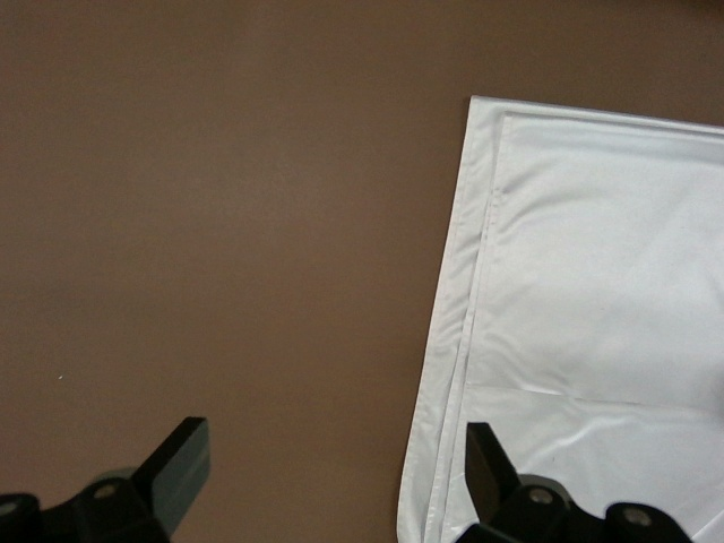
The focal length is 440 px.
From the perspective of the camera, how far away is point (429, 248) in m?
0.575

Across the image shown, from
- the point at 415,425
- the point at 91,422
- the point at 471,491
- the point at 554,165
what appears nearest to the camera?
the point at 471,491

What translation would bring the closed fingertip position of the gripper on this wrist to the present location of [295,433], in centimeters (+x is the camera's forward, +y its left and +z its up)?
(44.7, 8.7, -15.8)

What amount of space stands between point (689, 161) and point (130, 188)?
728mm

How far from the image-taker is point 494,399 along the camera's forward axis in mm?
582

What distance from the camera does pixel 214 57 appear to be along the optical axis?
0.576 metres

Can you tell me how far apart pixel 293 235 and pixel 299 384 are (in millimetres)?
203

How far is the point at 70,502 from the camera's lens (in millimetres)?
104

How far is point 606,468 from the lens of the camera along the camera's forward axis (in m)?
0.578

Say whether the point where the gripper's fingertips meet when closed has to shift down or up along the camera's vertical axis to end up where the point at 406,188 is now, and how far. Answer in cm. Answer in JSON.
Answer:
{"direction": "up", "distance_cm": 17.7}

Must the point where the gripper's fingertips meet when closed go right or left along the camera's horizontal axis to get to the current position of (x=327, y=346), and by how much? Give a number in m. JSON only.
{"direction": "left", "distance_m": 0.041}

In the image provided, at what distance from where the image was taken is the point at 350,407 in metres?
0.602

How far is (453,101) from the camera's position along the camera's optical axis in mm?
557

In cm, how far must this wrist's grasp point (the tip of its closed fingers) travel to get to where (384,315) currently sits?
42.4

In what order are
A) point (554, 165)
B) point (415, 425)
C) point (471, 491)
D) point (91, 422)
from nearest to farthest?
1. point (471, 491)
2. point (554, 165)
3. point (415, 425)
4. point (91, 422)

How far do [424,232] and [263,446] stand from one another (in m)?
0.373

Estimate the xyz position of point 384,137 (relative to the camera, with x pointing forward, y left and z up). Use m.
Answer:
(0.568, -0.024, 0.180)

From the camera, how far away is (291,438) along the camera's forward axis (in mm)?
612

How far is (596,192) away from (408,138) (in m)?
0.247

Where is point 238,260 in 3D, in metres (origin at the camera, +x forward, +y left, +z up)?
(0.597, 0.174, 0.021)

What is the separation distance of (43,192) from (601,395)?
0.810 metres

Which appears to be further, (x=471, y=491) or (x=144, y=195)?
(x=144, y=195)

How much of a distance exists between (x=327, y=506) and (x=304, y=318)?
270 millimetres

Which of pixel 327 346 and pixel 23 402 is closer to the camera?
pixel 327 346

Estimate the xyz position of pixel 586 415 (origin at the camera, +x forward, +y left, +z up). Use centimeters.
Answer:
(57.5, -29.2, -18.4)

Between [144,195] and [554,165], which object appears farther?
[144,195]

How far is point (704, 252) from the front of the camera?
54.7cm
